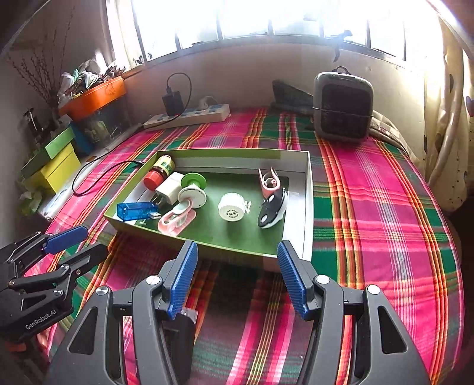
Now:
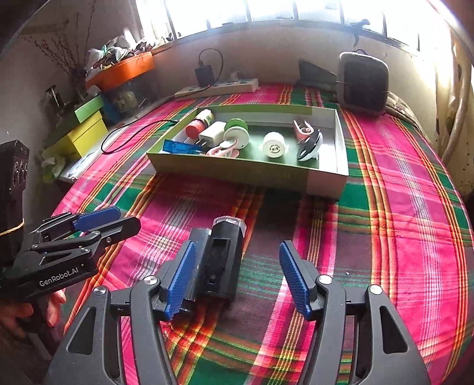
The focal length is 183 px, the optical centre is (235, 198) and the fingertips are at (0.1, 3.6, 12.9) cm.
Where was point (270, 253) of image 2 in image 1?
[222, 337]
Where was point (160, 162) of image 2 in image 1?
[117, 225]
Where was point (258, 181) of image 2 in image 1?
[212, 258]
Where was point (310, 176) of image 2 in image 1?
[266, 261]
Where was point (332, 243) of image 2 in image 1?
[288, 327]
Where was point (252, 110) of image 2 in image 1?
[215, 155]
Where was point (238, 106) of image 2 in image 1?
[199, 150]
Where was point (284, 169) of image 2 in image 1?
[237, 254]
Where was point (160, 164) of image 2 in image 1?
[118, 227]
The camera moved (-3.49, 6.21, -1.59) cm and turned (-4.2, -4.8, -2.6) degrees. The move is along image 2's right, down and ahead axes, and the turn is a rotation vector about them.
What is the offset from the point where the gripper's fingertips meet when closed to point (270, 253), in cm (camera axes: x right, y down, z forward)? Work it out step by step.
Same point in image 1: (222, 337)
Lens distortion: too large to triangulate
Depth by eye ≈ 14.6 cm
Right of the camera ≈ 2.9 cm
Down from the camera ≈ 4.5 cm
Offset = (right, down, depth) - fingertips = (2.9, 4.5, 14.6) - (0.1, 3.6, 12.9) = (2.8, 0.9, 1.7) cm
Would the fingertips close on that exact spot? maybe
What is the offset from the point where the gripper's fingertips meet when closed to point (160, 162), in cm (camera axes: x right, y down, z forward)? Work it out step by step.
Same point in image 1: (117, 225)
Lens distortion: too large to triangulate
Depth by eye ≈ 22.6 cm
Right of the camera ≈ -10.1 cm
Down from the camera ≈ -4.9 cm
Offset = (right, down, depth) - fingertips = (-10.1, -4.9, 22.6) - (0.1, 3.6, 12.9) = (-10.2, -8.5, 9.7) cm
Would the fingertips close on that exact spot? no
